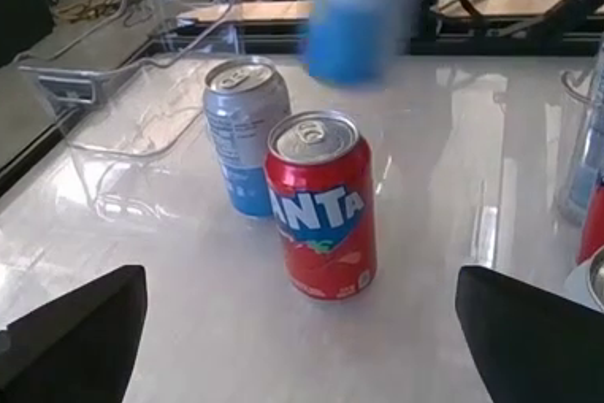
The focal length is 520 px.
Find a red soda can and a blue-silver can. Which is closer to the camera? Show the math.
Red soda can: pixel (319, 151), depth ~ 29.3 cm
Blue-silver can: pixel (246, 102), depth ~ 37.2 cm
Comparison: 29.3 < 37.2
Answer: red soda can
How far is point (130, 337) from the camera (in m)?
0.097
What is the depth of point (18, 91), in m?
3.010
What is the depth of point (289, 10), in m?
0.755
